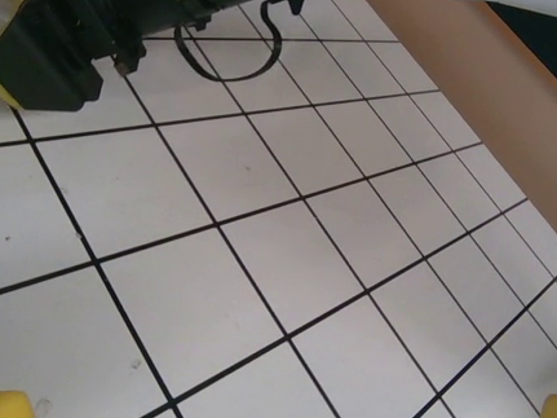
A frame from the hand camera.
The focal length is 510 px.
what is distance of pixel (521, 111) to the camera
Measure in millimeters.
744 millimeters
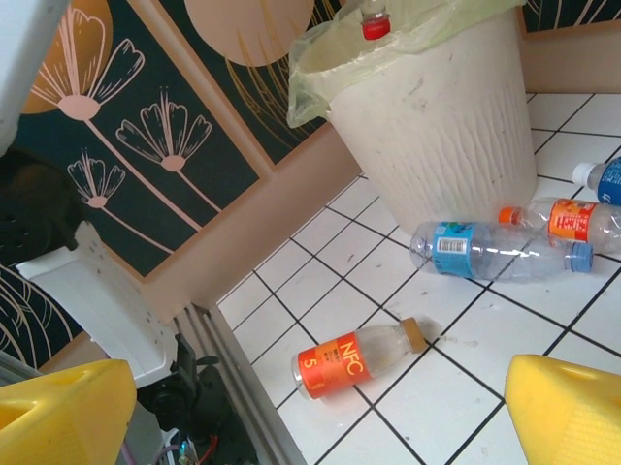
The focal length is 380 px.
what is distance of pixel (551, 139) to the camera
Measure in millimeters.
593 millimeters
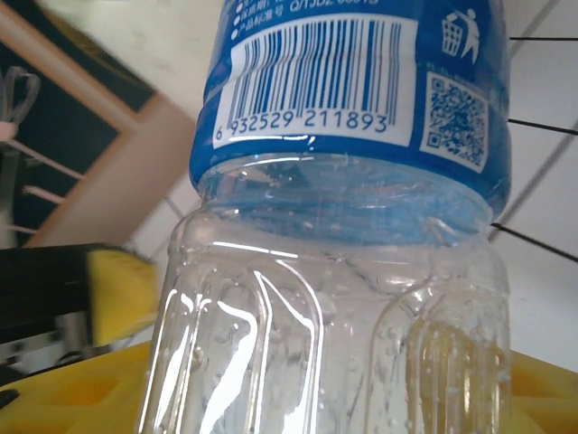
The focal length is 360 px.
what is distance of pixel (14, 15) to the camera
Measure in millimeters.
512 millimeters
